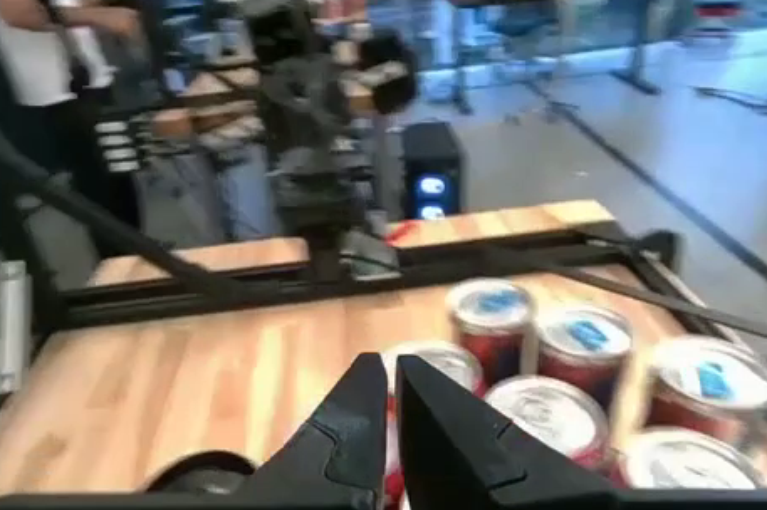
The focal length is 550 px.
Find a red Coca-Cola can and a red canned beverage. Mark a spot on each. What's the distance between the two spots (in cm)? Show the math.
Red Coca-Cola can: pixel (673, 458), depth ≈ 24.0 cm
Red canned beverage: pixel (546, 405), depth ≈ 27.7 cm
Difference in the image plane ≈ 4.7 cm
Depth difference = 27.7 − 24.0 = 3.7 cm
Straight-line distance = √(difference in the image plane² + depth difference²) = √(4.7² + 3.7²) = 6.0 cm
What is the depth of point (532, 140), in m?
3.576
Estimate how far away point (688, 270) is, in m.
2.114
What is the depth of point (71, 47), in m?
1.859
